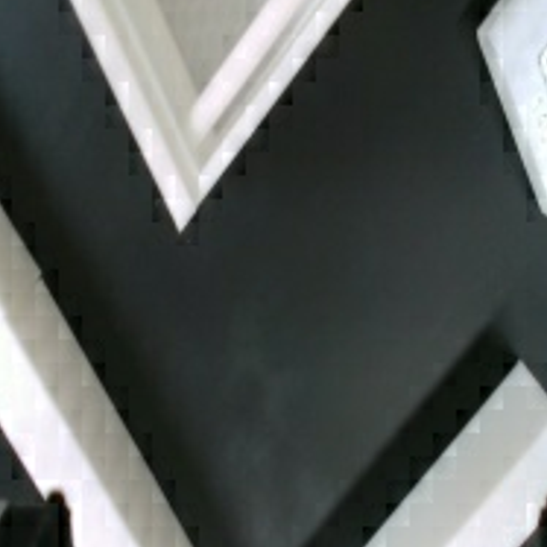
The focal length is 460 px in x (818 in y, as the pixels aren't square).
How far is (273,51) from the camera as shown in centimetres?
13.6

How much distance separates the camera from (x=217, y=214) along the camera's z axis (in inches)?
7.72

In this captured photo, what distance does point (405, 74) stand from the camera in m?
0.190

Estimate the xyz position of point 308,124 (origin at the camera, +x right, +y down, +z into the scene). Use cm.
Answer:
(1.5, -3.5, 19.2)

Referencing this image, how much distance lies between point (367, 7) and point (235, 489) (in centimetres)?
13.3

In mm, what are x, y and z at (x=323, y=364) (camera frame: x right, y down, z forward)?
(22, 23, 208)

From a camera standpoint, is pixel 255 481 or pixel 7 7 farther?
pixel 255 481

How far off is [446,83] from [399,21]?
0.025 meters

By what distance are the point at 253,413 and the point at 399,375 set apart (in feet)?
0.221

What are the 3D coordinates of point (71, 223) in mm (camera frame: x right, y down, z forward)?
(-85, -12, 195)

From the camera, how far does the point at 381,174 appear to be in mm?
196

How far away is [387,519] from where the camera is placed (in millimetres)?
221

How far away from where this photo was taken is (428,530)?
7.92 inches

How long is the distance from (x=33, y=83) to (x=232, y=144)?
101 millimetres

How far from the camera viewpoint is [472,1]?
0.612 feet

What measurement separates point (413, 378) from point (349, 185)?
59mm

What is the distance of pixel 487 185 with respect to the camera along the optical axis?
0.198 meters

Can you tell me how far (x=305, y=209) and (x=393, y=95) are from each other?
44 millimetres

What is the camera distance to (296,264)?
20.0cm
